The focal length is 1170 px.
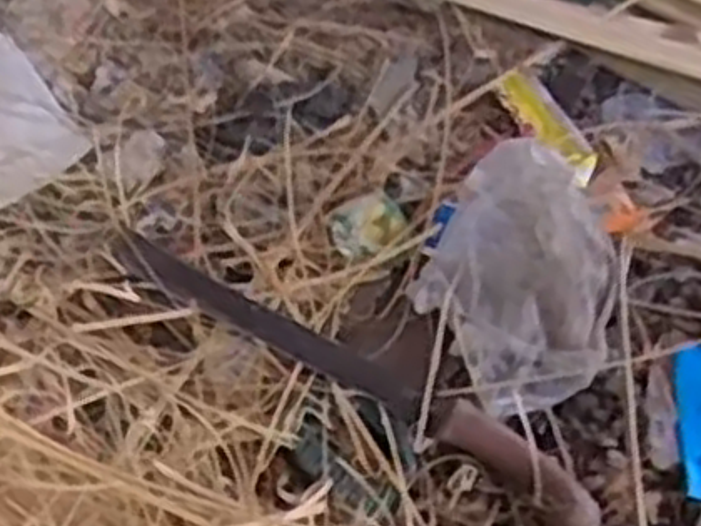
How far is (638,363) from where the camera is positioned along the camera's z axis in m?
0.89

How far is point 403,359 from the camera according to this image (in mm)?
880

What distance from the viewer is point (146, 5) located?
3.522 ft

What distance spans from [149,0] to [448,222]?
0.35 metres

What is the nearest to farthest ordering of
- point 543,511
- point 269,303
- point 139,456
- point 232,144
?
point 139,456 < point 543,511 < point 269,303 < point 232,144

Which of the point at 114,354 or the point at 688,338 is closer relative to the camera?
the point at 114,354

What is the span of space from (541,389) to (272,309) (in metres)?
0.21

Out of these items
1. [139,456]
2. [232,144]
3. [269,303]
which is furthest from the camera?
[232,144]

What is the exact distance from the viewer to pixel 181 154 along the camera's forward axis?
96.9 cm

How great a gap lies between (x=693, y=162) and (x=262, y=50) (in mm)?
379

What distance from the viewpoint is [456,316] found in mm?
891

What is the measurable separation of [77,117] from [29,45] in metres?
0.08

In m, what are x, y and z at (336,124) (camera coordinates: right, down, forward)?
(-0.013, -0.117, 1.003)

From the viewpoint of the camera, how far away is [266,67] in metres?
1.04

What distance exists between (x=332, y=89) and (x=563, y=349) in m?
0.33

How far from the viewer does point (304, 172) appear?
96.8 cm

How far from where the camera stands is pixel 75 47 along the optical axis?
101.8 cm

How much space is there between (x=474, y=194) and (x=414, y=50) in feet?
0.67

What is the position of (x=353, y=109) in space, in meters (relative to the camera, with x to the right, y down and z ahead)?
(0.001, -0.137, 1.061)

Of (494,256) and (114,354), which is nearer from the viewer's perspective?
(114,354)

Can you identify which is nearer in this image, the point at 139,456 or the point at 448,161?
the point at 139,456

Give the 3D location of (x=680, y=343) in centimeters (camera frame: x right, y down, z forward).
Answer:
(24.5, 6.1, 90.5)

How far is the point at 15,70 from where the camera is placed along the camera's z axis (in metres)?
0.97
